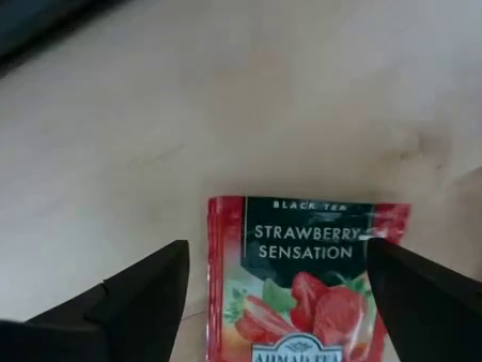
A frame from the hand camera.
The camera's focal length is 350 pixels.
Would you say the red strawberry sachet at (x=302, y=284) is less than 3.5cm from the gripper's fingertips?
Yes

